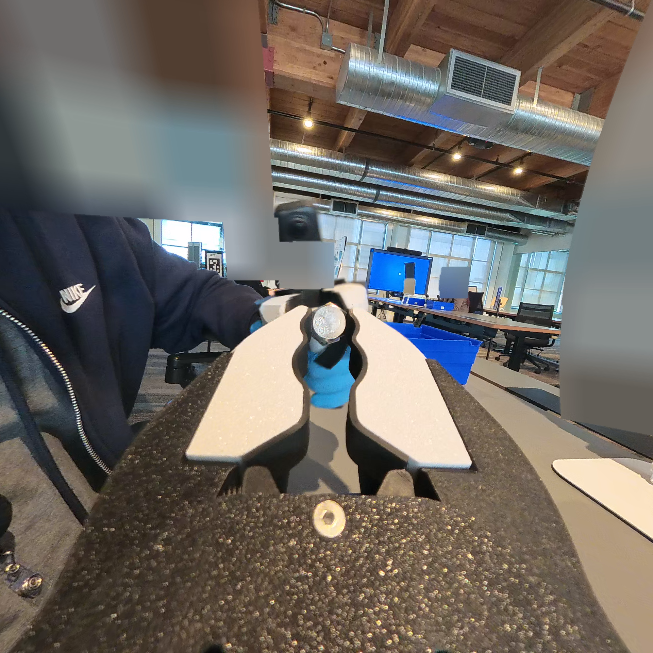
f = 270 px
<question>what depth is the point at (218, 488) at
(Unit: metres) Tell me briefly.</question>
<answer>About 0.06 m from the camera.</answer>
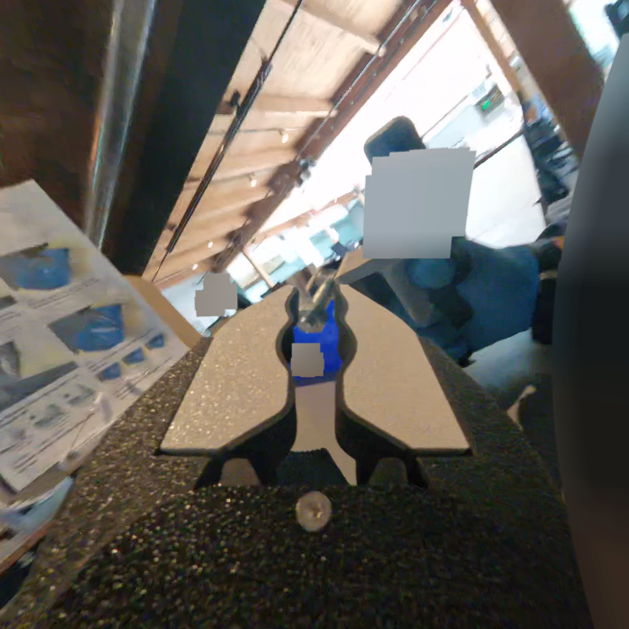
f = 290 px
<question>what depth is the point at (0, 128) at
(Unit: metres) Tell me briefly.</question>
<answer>About 2.39 m from the camera.</answer>
